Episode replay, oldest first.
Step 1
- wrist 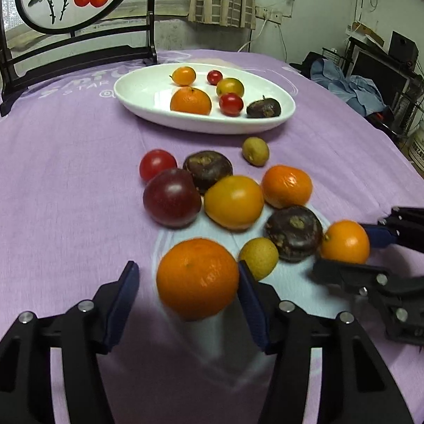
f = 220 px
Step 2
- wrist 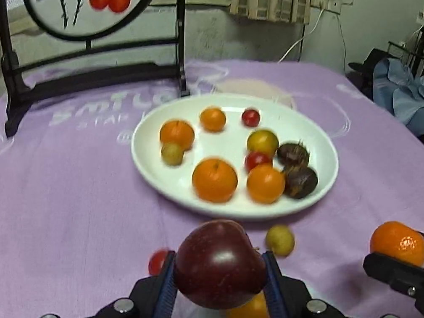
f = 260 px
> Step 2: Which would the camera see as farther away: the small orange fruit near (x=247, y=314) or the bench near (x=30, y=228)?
The bench.
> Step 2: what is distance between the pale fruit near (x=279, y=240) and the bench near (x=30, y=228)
10.1 inches.
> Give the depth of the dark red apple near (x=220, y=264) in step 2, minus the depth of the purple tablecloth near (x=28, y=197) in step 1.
-2.6 inches.
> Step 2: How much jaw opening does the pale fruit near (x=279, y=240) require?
1.1 inches.
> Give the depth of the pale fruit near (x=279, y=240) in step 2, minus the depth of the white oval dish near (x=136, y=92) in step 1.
-2.0 inches.
